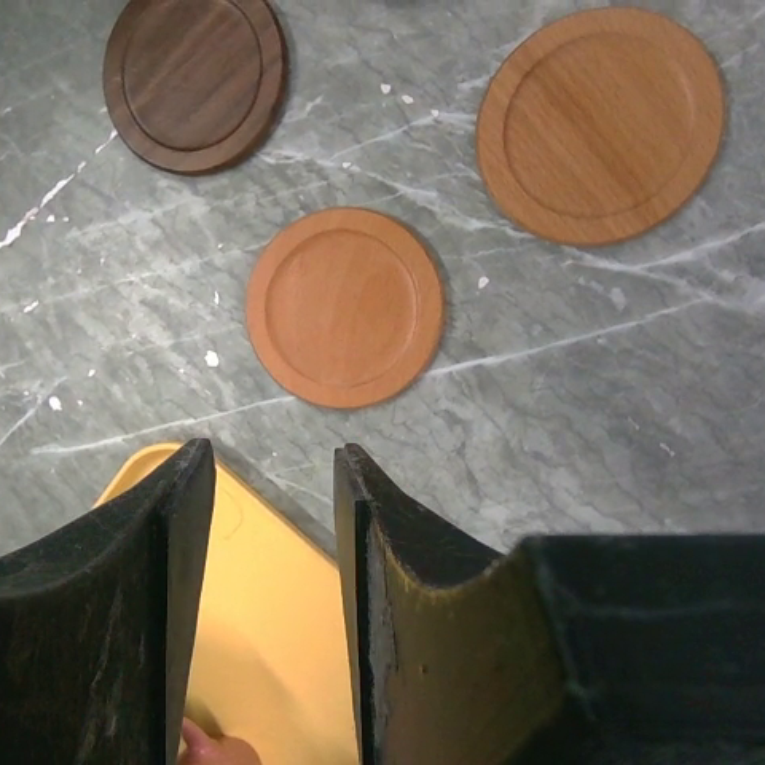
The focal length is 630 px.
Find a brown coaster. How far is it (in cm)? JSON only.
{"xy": [601, 120], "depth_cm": 24.4}
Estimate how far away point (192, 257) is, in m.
0.303
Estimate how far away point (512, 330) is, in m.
0.270
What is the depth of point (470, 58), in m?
0.258
